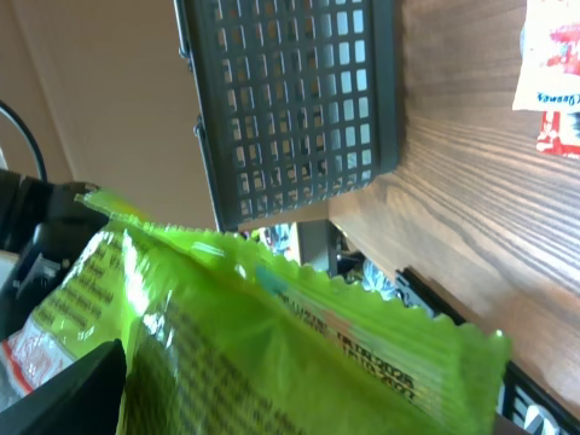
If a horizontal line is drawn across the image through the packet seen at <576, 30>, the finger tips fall below it.
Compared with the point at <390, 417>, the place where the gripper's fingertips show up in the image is higher.
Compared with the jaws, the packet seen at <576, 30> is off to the right.
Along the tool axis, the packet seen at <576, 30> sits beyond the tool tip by 19.4 cm.
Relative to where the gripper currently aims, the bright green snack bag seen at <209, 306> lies 1.0 cm left and 1.1 cm up.
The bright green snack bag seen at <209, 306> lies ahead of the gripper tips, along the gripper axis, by 0.7 cm.
